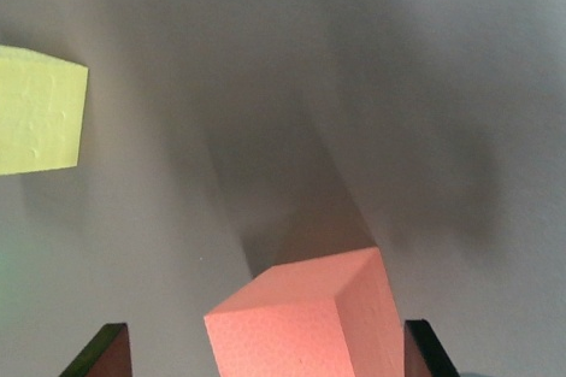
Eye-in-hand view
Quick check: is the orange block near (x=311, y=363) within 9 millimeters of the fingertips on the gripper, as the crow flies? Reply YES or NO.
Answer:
NO
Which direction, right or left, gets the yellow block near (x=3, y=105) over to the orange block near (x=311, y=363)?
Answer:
right
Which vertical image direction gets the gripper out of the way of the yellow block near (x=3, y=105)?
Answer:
down
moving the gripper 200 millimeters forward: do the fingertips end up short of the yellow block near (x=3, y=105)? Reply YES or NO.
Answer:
NO
